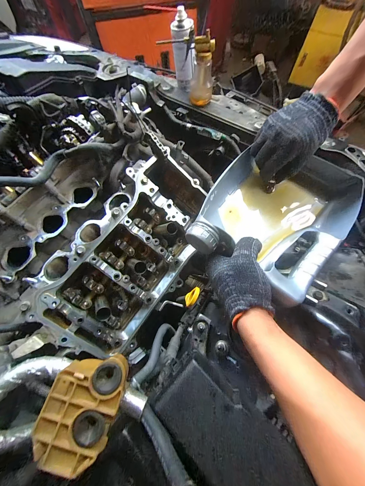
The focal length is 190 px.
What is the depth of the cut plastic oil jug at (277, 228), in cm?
33.3
